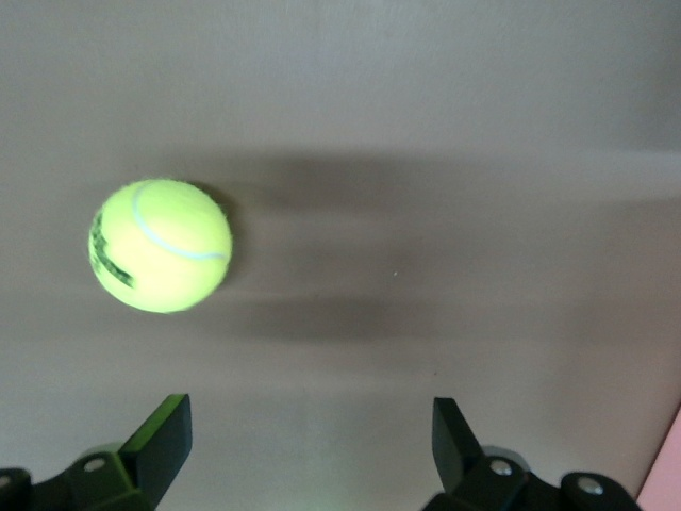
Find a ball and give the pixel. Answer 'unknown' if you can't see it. column 160, row 244
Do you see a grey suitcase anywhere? nope
